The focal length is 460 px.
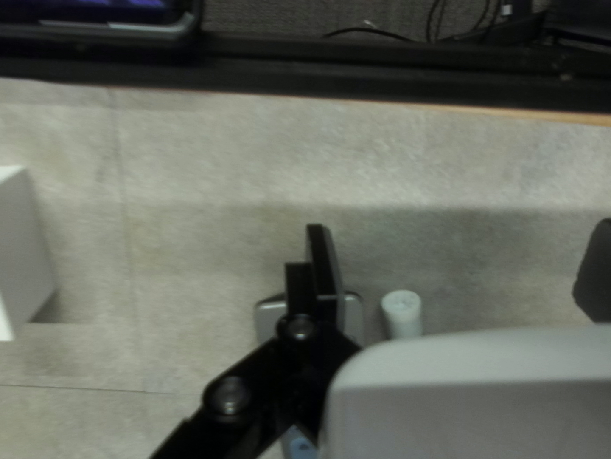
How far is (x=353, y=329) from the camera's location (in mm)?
221

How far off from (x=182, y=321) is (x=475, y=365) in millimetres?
180

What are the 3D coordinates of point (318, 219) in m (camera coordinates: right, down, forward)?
(0.006, -0.004, 0.205)

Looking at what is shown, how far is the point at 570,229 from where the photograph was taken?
0.683 feet

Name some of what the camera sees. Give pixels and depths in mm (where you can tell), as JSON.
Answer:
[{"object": "black frame rail", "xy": [397, 80], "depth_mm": 177}, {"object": "remote", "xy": [269, 315]}]

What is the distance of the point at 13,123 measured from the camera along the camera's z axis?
184mm

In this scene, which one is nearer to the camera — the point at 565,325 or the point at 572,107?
the point at 572,107

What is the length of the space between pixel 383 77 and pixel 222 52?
0.203 ft

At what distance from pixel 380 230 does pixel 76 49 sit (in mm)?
142

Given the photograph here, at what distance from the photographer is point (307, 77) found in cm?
17.6

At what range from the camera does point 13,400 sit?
0.255 meters

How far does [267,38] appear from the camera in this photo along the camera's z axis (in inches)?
6.72

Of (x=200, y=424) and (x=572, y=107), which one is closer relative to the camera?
(x=200, y=424)

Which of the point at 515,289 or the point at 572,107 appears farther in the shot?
the point at 515,289

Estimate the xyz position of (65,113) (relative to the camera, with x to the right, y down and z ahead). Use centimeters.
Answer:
(-9.7, -4.7, 18.2)

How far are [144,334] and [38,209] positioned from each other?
0.080 metres

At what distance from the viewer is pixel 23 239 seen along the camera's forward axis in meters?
0.192

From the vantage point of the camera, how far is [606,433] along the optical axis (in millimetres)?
66
